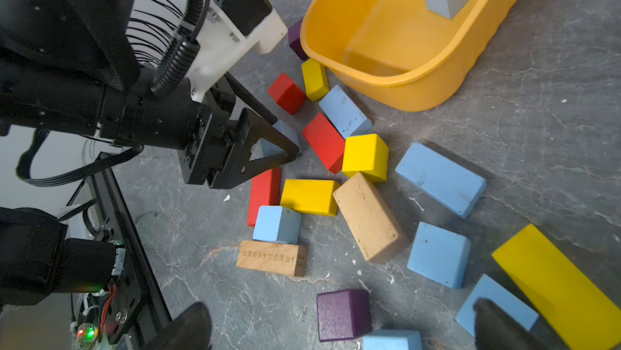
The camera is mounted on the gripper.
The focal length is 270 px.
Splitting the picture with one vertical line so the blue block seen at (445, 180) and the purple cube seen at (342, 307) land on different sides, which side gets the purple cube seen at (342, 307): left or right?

Left

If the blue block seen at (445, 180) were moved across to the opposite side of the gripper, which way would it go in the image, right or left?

Left

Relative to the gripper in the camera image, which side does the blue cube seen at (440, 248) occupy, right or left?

Right

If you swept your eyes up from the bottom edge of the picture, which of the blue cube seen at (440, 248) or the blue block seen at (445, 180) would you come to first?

The blue cube

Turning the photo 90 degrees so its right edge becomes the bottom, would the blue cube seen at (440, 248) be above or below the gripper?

Below

